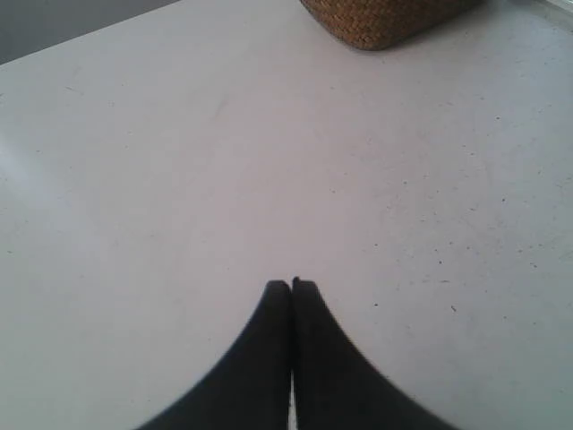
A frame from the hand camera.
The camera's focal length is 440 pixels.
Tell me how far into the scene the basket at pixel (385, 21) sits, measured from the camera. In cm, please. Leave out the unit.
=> 39.4
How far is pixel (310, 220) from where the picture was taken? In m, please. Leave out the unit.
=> 0.297
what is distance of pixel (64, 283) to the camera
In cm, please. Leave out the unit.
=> 30.9
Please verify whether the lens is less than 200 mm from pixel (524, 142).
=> nope
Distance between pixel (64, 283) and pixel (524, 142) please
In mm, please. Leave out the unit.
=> 330
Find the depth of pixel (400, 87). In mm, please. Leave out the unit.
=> 379
